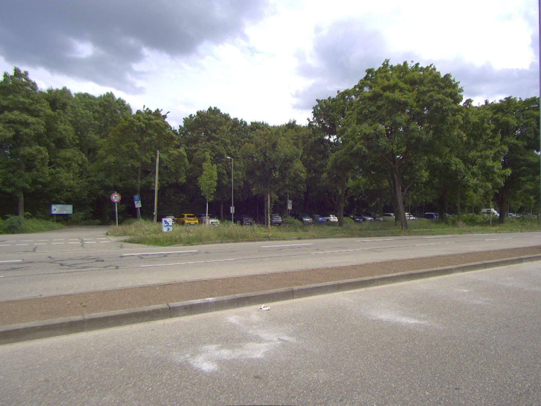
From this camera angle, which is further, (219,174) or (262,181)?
(219,174)

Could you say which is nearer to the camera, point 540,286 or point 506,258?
point 540,286

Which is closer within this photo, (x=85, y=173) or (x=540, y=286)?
(x=540, y=286)

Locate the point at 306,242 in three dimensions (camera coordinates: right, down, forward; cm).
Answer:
(168, 180, 1578)

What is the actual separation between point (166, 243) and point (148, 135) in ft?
81.2

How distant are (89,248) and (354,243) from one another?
11633 mm

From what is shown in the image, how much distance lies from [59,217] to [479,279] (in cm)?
4045

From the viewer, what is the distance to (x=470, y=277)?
718cm

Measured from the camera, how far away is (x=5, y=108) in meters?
28.5

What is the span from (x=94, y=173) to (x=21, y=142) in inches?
384

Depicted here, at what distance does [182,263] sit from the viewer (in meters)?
9.03

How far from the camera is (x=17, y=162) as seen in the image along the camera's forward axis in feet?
94.3

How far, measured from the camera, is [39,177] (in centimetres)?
2921

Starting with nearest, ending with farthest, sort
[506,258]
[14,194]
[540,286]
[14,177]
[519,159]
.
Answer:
1. [540,286]
2. [506,258]
3. [14,177]
4. [14,194]
5. [519,159]

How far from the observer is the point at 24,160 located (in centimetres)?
3051

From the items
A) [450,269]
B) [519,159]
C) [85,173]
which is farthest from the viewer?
[85,173]

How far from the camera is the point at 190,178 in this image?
1712 inches

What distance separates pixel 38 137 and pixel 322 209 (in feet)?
137

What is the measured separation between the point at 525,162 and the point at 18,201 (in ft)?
176

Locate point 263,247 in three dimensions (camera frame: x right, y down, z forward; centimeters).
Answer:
(-27, 172, 1341)

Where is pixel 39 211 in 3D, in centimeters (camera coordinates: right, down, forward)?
(-2518, 86, 3575)

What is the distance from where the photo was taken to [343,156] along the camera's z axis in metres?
25.2

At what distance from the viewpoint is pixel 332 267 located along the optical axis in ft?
24.1
